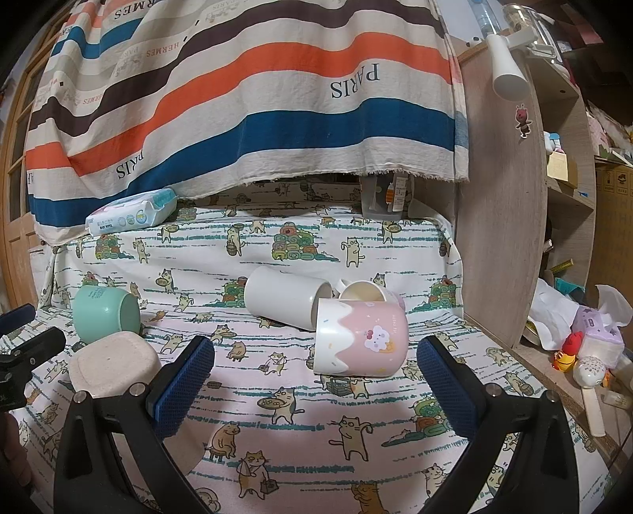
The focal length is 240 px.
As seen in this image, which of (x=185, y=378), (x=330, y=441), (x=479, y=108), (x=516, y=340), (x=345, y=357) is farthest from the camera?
(x=479, y=108)

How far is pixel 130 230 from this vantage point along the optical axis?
1.210 feet

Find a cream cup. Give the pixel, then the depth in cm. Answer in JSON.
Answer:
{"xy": [362, 291], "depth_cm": 33.6}

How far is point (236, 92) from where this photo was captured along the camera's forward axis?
0.324m

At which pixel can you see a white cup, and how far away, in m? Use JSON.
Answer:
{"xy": [286, 297], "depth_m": 0.330}

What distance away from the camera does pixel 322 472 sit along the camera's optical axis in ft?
0.441

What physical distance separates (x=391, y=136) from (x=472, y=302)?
0.308m

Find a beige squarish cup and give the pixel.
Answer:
[115, 366]

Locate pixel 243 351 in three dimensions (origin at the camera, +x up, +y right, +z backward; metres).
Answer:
(-0.110, -0.094, -0.293)

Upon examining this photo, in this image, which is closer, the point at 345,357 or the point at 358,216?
the point at 345,357

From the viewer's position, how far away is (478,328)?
32.9 centimetres

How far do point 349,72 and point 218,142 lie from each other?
268 mm

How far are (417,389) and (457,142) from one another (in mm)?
378

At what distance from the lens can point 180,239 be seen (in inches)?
14.93

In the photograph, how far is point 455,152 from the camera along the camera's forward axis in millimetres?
328

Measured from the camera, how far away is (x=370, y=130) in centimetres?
31.0

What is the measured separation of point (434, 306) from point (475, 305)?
9.3cm

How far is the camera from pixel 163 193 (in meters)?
0.415

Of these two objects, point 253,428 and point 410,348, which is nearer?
point 253,428

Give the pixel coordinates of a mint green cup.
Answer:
(105,314)

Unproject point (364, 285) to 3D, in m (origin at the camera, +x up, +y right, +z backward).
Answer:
(-0.027, 0.067, -0.336)
